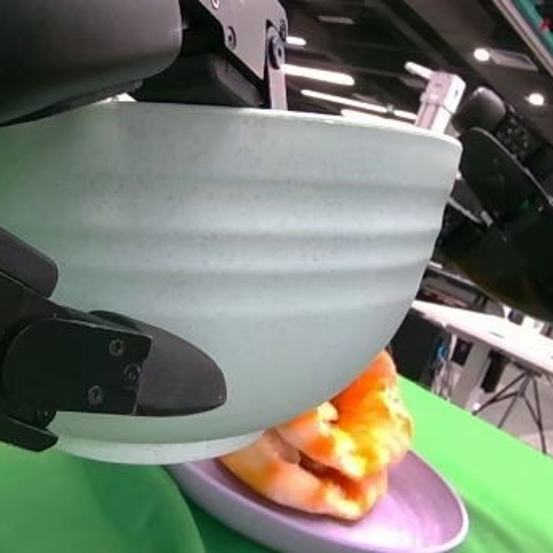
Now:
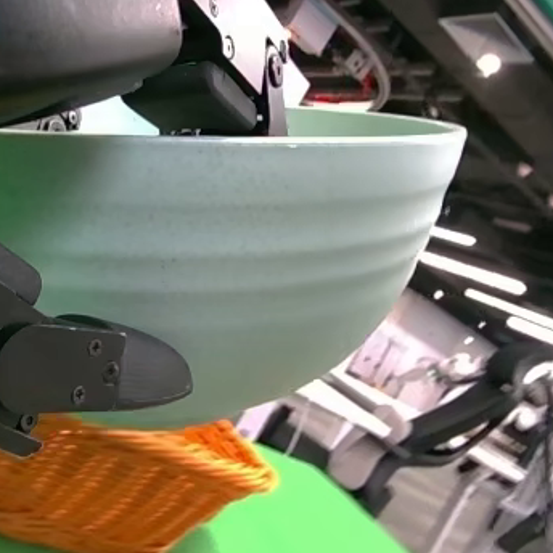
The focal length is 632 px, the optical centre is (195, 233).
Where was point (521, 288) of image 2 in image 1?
[350, 81]
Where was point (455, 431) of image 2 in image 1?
hidden
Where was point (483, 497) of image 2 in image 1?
hidden
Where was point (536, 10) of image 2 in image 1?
out of view
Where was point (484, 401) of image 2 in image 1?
hidden
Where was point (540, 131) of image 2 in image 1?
out of view
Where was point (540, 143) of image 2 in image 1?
out of view
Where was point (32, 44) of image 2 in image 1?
on the gripper
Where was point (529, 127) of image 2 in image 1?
out of view
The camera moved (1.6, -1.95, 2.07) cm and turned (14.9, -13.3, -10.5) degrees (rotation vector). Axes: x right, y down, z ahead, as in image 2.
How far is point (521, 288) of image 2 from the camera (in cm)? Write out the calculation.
Match in image 1: (350, 81)
Lens distortion: small
Corrected for the turn = (350, 81) rotated by (-14.9, 13.3, 10.5) degrees = (525, 289)
Parallax in x = 525 - 521 = 4 px, too small to triangulate
Estimated depth ≈ 582.9 cm
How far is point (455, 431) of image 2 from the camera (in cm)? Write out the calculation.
Match in image 1: hidden, so can't triangulate
Estimated depth ≈ 185.4 cm
